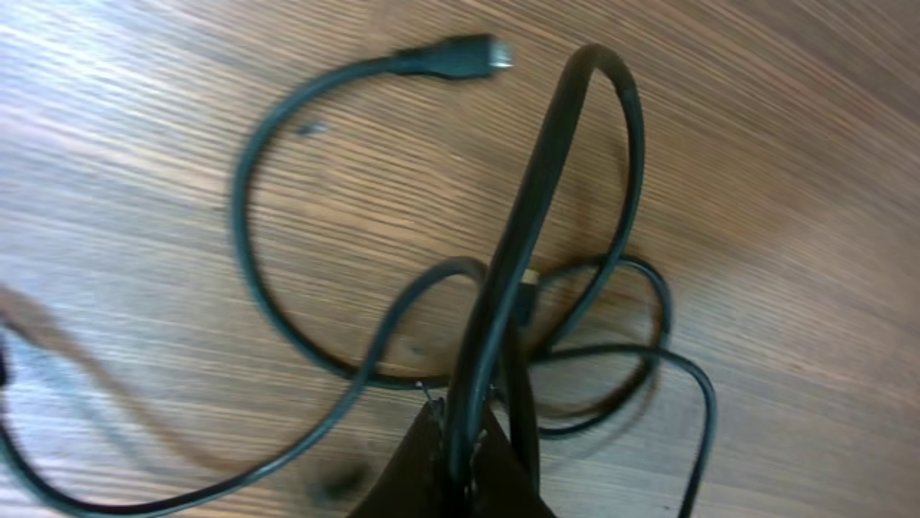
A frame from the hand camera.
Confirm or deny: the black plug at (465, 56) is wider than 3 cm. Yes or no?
no

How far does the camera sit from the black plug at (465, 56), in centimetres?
roughly 17.6 cm

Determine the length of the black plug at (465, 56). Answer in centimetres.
roughly 4.7 cm

